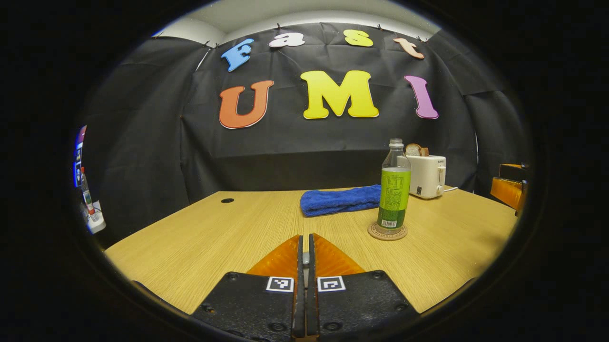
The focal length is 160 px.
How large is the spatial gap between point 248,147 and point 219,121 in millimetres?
253

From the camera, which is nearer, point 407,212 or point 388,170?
point 388,170

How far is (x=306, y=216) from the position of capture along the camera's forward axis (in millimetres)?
386

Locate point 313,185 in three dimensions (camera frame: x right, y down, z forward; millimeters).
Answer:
(39, 53, 645)

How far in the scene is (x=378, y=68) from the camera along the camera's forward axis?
0.520 metres

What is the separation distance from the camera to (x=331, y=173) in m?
0.625

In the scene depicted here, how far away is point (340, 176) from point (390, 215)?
1.289 feet

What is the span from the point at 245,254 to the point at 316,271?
0.644 feet

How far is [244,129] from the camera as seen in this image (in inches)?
25.04

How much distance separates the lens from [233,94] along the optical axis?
0.628m

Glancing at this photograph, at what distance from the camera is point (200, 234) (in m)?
0.268

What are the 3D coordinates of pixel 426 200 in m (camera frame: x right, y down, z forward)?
(0.393, 0.094, 0.367)

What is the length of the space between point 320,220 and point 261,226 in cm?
14.5

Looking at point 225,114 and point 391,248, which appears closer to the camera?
point 391,248

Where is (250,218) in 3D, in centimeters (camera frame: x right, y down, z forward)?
(-14.9, 13.6, 38.2)

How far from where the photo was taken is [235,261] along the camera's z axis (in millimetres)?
195

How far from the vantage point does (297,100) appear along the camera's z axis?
601 millimetres

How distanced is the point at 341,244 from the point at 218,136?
73.6 cm

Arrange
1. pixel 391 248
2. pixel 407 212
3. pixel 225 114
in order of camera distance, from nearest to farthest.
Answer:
pixel 391 248, pixel 407 212, pixel 225 114

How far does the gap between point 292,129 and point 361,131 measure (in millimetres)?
292

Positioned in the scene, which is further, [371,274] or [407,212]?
[407,212]

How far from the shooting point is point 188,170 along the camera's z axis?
2.175 ft

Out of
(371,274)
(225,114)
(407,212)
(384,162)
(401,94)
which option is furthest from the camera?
(225,114)
